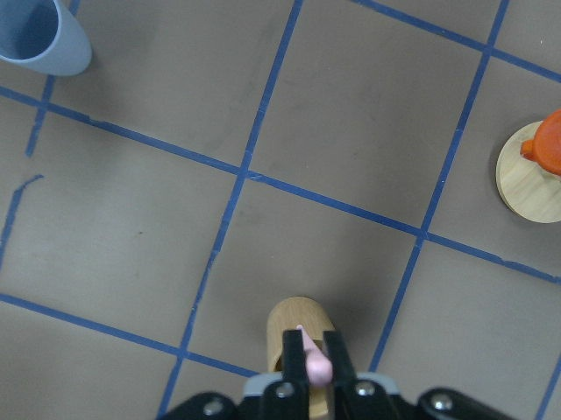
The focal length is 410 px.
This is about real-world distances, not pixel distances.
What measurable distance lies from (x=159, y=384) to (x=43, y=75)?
0.398 metres

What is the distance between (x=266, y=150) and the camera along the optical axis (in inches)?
19.31

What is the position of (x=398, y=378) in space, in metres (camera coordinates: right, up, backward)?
(0.149, -0.217, -0.524)

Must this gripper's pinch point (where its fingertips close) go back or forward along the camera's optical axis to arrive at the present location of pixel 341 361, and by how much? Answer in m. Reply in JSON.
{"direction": "back", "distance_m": 0.028}

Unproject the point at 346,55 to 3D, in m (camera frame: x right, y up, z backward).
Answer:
(0.076, 0.184, -0.484)

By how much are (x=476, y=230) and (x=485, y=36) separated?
0.237m

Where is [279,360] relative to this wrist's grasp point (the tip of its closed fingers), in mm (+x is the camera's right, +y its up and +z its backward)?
(-15, -86, -229)

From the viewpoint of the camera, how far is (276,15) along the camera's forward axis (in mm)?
476

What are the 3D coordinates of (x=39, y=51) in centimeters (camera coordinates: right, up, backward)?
(-27.4, 18.0, -45.9)

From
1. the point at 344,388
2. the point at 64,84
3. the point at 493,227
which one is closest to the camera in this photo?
the point at 344,388

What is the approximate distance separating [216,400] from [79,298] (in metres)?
0.457

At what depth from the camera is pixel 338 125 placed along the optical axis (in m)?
0.491

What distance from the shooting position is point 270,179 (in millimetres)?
494

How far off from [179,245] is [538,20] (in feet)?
1.690

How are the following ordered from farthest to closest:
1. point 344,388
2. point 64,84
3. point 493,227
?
point 493,227 > point 64,84 > point 344,388

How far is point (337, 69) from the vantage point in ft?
1.592

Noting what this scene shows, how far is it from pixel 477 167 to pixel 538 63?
0.147 metres

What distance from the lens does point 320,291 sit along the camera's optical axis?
0.509m

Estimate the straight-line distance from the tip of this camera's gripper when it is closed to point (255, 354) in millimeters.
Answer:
377

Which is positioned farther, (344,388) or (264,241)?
(264,241)

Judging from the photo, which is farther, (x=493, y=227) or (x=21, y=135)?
(x=493, y=227)

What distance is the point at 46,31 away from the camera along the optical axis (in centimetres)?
45.3

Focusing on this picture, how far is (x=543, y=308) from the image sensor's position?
524 mm

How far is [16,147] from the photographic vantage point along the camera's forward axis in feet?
1.568

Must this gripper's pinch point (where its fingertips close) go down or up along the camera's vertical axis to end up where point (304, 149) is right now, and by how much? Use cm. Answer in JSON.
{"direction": "up", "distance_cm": 13.1}

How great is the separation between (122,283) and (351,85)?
1.204ft

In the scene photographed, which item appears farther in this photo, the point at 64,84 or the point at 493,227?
the point at 493,227
